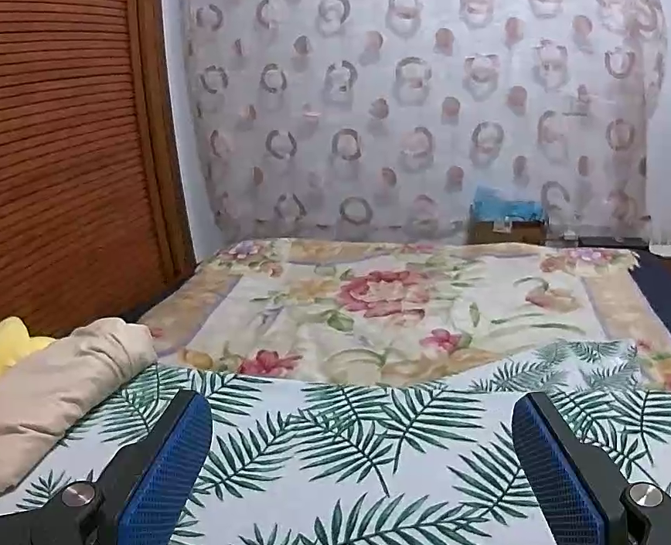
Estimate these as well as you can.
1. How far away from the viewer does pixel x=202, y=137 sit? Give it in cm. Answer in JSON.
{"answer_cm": 218.1}
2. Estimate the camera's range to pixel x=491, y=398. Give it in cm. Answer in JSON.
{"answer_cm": 32.0}
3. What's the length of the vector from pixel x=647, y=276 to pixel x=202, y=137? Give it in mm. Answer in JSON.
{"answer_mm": 1942}
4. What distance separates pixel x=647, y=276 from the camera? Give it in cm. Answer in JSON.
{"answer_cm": 106.0}
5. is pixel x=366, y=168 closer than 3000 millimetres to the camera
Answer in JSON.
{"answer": true}
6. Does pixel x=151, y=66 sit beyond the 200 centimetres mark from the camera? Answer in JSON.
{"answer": false}
